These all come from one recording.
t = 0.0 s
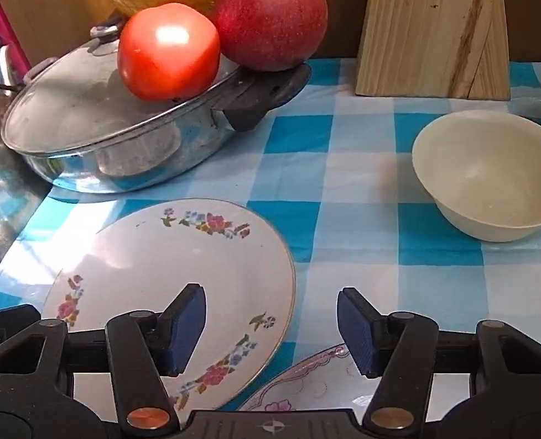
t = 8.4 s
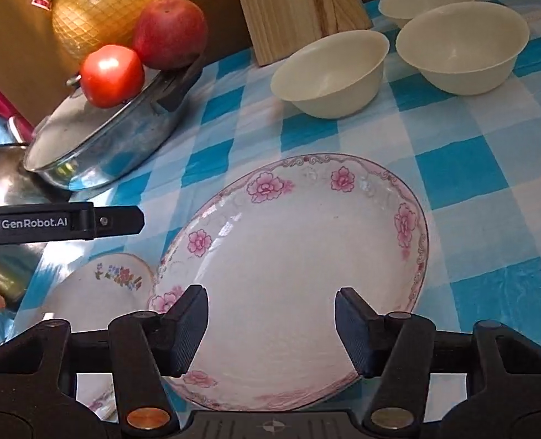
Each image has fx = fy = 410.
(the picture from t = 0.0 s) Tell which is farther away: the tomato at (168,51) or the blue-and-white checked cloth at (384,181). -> The blue-and-white checked cloth lies farther out.
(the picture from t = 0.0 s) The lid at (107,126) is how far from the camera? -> Maybe 27.0cm.
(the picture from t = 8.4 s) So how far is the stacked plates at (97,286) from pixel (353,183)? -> roughly 23.6cm
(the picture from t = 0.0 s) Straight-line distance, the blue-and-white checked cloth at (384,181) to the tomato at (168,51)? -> About 17.9cm apart.
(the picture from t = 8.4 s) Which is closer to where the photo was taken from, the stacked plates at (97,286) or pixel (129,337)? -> The nearer one is pixel (129,337).
